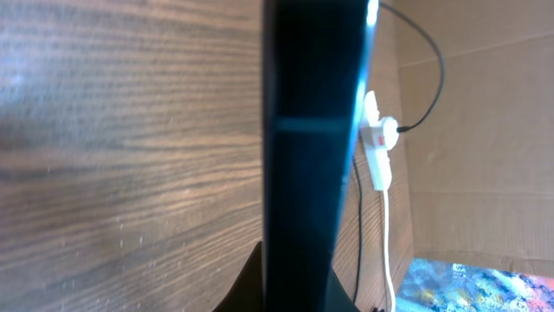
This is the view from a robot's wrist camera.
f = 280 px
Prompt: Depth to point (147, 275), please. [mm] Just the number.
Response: 193

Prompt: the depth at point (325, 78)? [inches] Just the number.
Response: 1.6

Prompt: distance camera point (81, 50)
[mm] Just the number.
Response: 168

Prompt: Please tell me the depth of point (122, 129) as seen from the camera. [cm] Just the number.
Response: 18.5

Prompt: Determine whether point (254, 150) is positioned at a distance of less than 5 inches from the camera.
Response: no

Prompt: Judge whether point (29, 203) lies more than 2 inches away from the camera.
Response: yes

